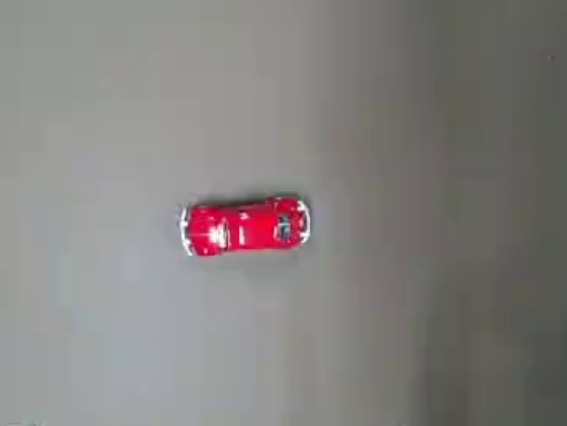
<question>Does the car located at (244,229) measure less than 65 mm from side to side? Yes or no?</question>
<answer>Yes</answer>
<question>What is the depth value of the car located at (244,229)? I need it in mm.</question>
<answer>554 mm, roughly.</answer>
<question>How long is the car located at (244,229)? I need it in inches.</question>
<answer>Best guess, 4.6 in.</answer>
